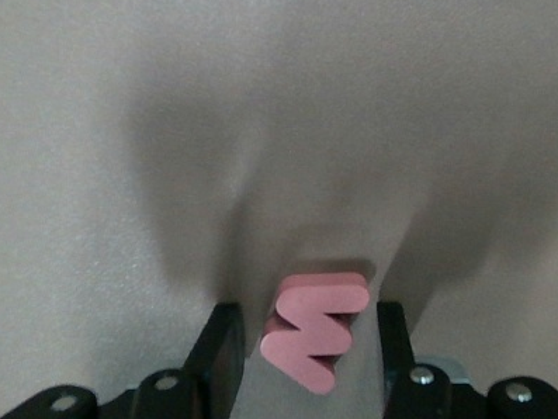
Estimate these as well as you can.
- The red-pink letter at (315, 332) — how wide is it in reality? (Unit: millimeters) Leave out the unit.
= 23
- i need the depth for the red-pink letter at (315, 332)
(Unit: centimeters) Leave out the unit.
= 14.9
